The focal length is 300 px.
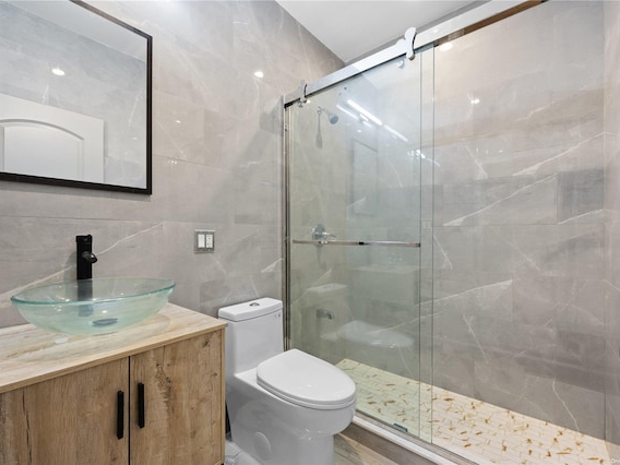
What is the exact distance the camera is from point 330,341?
2.02m

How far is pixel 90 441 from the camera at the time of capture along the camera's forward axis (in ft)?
2.57

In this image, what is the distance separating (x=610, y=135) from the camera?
62.1 inches

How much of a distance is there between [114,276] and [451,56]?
244cm

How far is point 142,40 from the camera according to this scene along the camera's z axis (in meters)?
1.33

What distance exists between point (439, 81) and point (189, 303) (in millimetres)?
2168

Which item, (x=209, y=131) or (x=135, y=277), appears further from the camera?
(x=209, y=131)

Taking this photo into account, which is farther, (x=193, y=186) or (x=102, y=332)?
(x=193, y=186)

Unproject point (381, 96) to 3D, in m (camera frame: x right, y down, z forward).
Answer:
(0.40, -0.76, 1.72)

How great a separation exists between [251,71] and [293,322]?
1632 mm

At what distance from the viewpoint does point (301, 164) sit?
2.02 metres

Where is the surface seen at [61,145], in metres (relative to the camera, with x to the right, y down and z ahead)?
(-0.94, -0.33, 1.12)

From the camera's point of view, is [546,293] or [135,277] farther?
[546,293]

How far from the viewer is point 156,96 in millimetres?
1382

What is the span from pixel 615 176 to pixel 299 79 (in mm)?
1856

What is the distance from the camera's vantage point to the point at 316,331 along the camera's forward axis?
205 cm

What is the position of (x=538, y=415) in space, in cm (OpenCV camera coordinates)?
(134, 108, 184)

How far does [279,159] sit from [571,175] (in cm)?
170

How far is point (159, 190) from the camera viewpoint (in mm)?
1396

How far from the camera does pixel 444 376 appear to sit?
6.98 feet

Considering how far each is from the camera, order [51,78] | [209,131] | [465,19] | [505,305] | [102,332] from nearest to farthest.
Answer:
[102,332] → [51,78] → [465,19] → [209,131] → [505,305]

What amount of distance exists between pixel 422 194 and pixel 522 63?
44.1 inches

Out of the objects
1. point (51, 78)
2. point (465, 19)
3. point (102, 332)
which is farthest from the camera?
point (465, 19)
